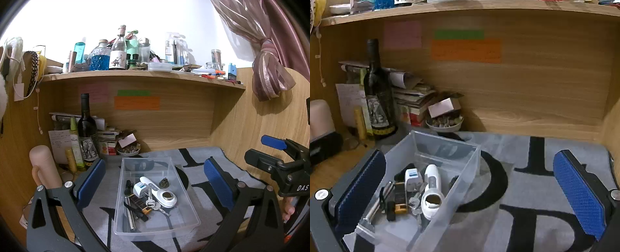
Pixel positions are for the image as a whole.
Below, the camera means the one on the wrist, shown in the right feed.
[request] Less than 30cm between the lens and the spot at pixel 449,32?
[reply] No.
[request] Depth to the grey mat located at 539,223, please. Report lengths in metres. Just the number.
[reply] 0.310
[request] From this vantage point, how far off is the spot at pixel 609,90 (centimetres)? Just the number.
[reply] 44.6
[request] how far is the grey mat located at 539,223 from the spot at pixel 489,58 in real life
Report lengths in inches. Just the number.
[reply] 16.7
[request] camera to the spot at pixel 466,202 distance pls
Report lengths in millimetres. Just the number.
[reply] 369
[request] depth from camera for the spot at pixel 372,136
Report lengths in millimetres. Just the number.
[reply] 562
